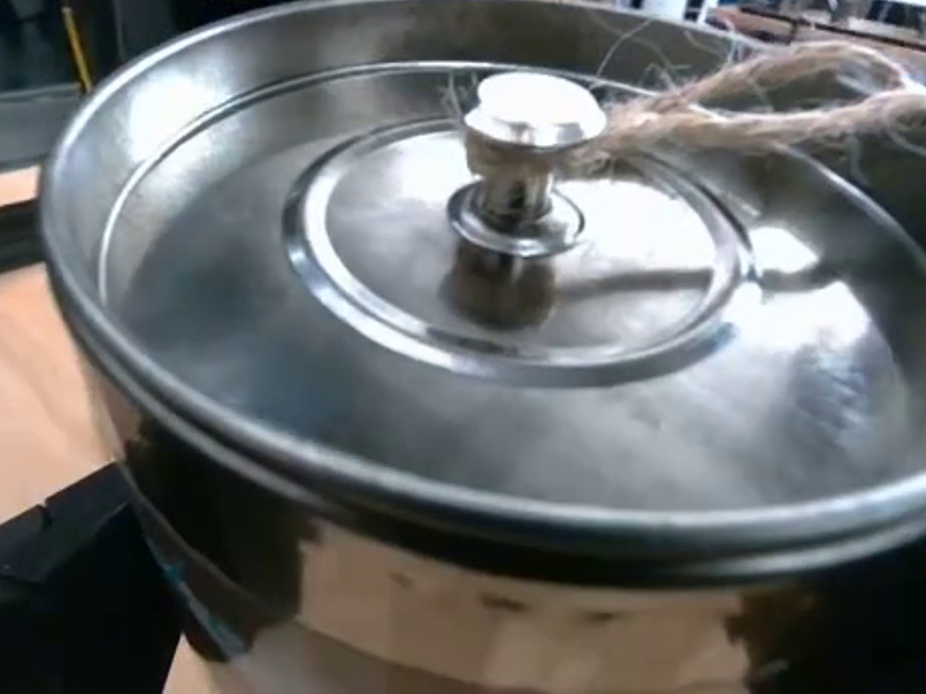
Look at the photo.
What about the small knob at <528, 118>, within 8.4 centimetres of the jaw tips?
Yes
